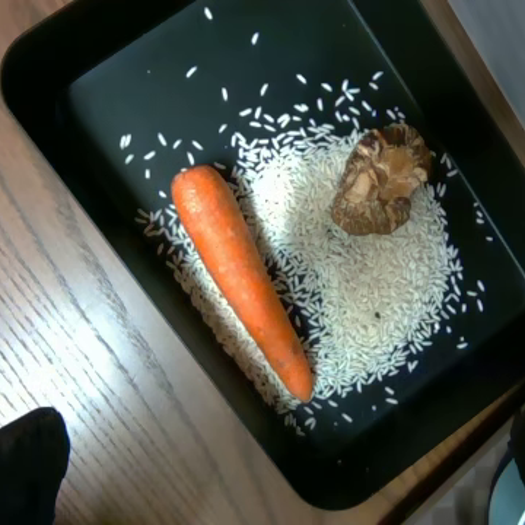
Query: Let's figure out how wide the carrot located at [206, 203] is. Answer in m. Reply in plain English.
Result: 0.024m wide.
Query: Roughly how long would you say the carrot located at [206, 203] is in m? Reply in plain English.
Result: About 0.132m.
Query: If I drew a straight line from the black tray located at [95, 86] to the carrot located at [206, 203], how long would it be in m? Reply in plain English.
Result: Just about 0.091m.
